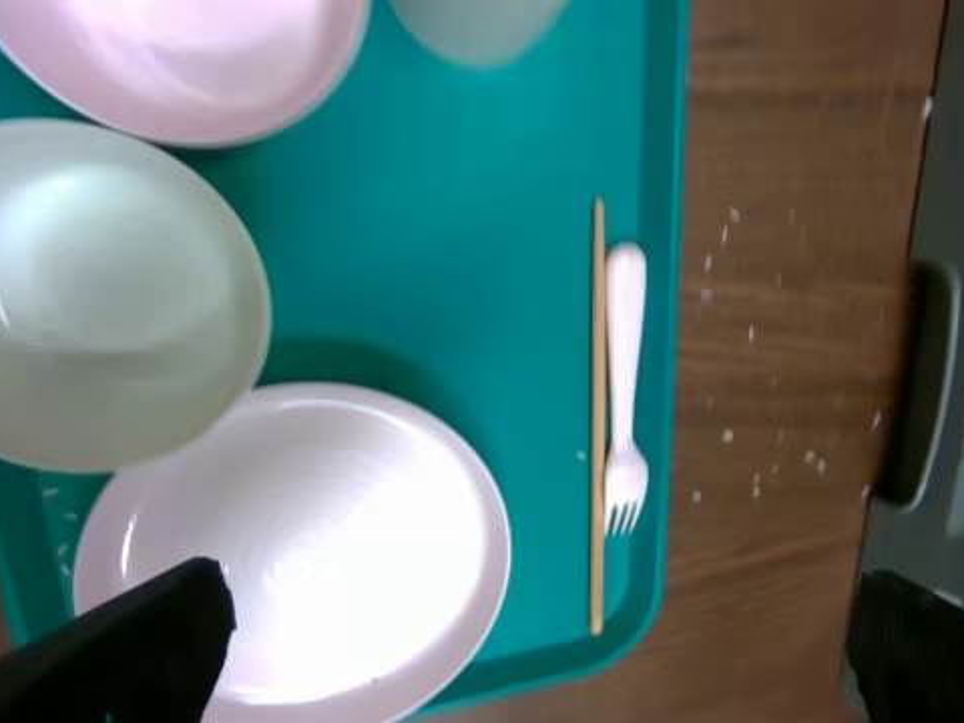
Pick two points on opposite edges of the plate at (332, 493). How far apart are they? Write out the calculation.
True size: about 18.4 cm
Edge pixels: (79, 553), (509, 553)
Size in the image = 509 - 79 = 430 px
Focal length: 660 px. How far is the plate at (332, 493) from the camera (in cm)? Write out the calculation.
Distance = focal length * true size / size in the image = 660 * 18.4 / 430 = 28.2 cm
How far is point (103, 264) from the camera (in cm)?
25.3
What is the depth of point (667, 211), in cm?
31.3
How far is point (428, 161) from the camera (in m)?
0.285
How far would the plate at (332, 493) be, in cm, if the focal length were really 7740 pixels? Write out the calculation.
Distance = focal length * true size / size in the image = 7740 * 18.4 / 430 = 331.2 cm
